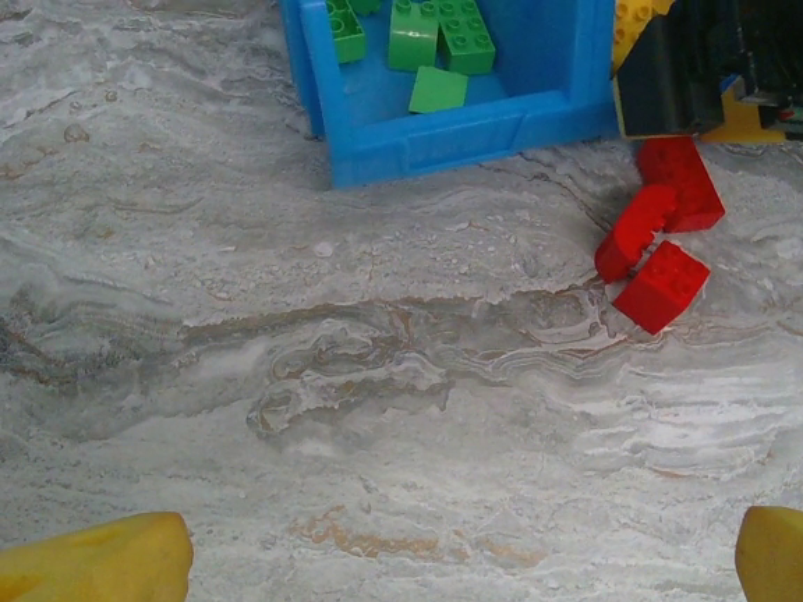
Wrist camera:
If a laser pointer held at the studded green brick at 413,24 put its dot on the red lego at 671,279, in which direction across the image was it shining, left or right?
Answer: Right
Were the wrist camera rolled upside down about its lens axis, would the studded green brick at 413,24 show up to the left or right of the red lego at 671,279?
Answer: Right
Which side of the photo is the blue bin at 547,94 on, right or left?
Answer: Right
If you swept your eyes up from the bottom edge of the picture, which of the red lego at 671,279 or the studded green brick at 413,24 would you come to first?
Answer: The red lego
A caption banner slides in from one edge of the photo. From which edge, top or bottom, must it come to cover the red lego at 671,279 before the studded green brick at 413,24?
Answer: Bottom
